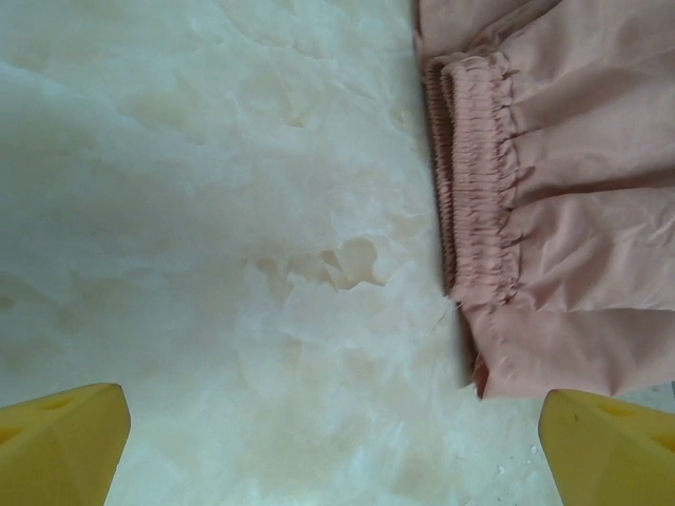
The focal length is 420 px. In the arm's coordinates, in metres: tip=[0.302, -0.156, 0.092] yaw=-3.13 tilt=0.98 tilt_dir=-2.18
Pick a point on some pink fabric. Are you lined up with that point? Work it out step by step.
Pink fabric: pixel (552, 92)
Spot straight below the gripper: (190, 395)
Gap right in the picture ≈ 0.185 m
Gap up in the picture ≈ 0.183 m
Picture right, in the arm's axes = (cos(yaw), sin(yaw)) = (cos(-3.13), sin(-3.13)) = (-1.000, -0.012)
Picture up, in the arm's axes = (-sin(yaw), cos(yaw)) = (0.012, -1.000)
Move = gap right × picture right + gap up × picture up = 0.185 × (-1.000, -0.012) + 0.183 × (0.012, -1.000) = (-0.183, -0.185) m
New position = tip + move = (0.302, -0.156) + (-0.183, -0.185) = (0.119, -0.341) m
Distance to move = √((-0.183)² + (-0.185)²) = 0.260 m
Lined up (within 0.02 m)? 0.260 ≥ 0.02, so no
